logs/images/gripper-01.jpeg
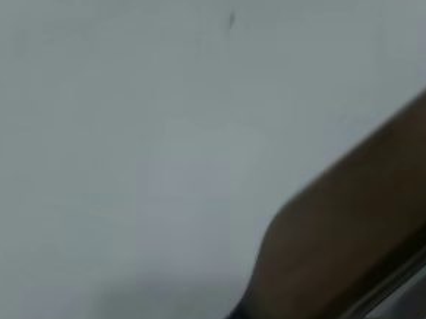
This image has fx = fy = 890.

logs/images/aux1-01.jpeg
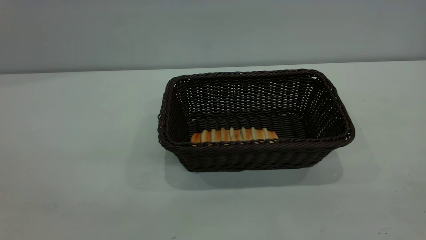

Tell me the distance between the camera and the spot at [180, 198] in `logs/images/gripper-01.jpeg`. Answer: 42.8 centimetres
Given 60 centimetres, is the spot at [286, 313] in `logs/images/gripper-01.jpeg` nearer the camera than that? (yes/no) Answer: No
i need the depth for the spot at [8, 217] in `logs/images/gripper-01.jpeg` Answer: 42.6 centimetres
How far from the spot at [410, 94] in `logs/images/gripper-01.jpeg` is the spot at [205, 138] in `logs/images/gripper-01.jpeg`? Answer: 10.2 centimetres
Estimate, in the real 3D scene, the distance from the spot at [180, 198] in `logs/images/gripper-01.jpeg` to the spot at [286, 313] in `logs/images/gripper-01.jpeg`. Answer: 84.2 centimetres
